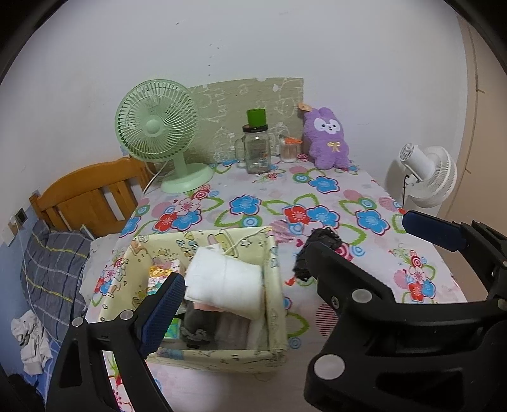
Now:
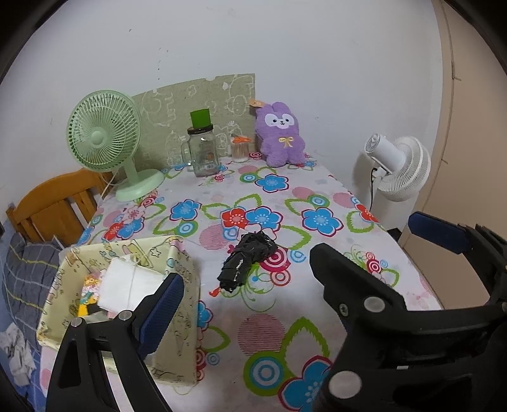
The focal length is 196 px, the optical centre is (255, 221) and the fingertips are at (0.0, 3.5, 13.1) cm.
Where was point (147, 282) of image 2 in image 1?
[240, 272]
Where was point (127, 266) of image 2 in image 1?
[217, 256]
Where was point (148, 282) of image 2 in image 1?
[241, 272]
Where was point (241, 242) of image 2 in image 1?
[313, 237]
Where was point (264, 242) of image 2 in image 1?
[333, 238]
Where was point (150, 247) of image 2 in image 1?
[242, 237]
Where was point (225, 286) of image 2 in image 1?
[301, 276]
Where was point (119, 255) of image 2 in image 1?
[203, 244]
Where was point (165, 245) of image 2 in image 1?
[259, 235]
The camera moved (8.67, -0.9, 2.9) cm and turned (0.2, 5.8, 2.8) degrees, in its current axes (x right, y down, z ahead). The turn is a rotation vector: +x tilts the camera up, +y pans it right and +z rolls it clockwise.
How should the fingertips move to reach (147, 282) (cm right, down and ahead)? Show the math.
Same point in image 1: (240, 272)
Lens distortion: too large to triangulate
Depth ≈ 19.2 cm
Right of the camera ≈ -12.5 cm
Down from the camera ≈ 7.0 cm
Offset = (right, down, depth) - fingertips = (-12.5, 7.0, 19.2) - (0.0, 3.5, 13.1) = (-12.5, 3.5, 6.1) cm
Is that point where the fingertips would close? no
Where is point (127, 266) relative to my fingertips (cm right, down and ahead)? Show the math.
Same point in image 1: (217, 256)
Lens distortion: too large to triangulate
Depth ≈ 19.1 cm
Right of the camera ≈ -15.2 cm
Down from the camera ≈ 5.3 cm
Offset = (right, down, depth) - fingertips = (-15.2, 5.3, 19.1) - (0.0, 3.5, 13.1) = (-15.2, 1.8, 6.0) cm
Is that point where the fingertips would close? no
